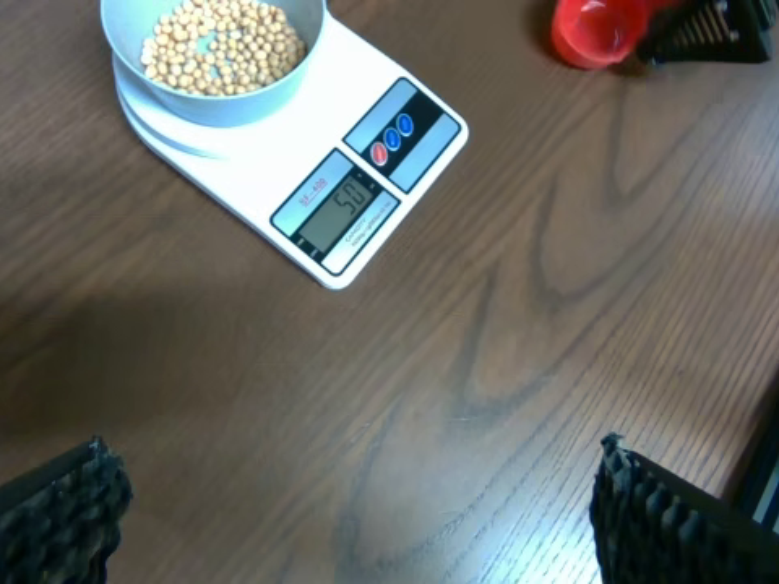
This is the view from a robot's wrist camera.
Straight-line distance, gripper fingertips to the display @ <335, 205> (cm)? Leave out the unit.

25.4

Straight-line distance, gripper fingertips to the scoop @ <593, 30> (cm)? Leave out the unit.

41.8

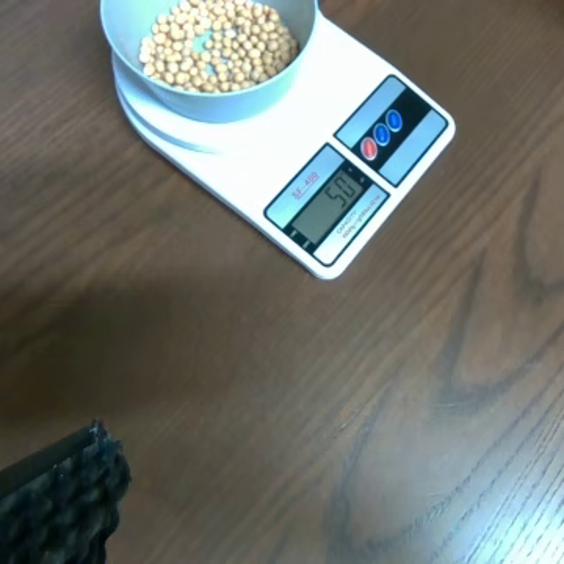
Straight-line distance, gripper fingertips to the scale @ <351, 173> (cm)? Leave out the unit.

26.7

